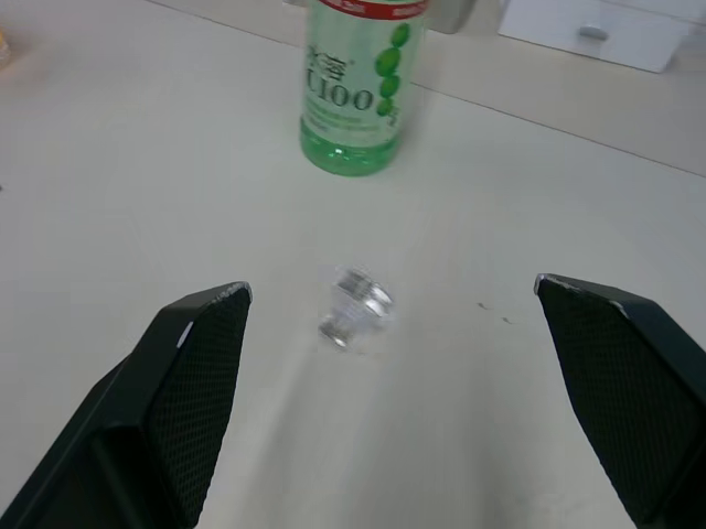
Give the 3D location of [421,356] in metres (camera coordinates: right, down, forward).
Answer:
(0.031, 0.044, 0.196)

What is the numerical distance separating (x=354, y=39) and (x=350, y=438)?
0.180 m

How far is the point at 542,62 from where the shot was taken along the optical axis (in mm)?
401

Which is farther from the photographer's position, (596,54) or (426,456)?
(596,54)

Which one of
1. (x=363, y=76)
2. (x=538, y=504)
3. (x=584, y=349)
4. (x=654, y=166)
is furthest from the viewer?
(x=654, y=166)

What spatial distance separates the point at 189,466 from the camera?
0.066 meters

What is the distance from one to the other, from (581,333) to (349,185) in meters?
0.197

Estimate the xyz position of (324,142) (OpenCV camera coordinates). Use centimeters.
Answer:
(-1.7, -6.9, 25.7)

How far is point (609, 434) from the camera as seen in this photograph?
0.075 metres

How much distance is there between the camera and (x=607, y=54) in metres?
0.411

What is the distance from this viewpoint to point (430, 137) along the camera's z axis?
30.5 cm

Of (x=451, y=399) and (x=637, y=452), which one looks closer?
(x=637, y=452)

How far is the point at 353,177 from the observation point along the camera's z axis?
0.270m

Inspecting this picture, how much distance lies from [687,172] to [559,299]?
1.068 ft

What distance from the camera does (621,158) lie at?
32.5 cm

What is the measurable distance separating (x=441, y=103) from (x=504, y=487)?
269mm

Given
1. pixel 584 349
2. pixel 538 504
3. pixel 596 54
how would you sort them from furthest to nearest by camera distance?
pixel 596 54, pixel 538 504, pixel 584 349

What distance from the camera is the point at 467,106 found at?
336mm

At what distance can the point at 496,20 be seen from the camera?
0.441 m

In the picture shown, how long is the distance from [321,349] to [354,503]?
0.206 ft

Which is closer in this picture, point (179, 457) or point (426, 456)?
point (179, 457)

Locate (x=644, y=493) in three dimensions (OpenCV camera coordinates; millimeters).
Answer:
(45, 37, 67)

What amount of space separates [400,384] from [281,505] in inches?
2.64
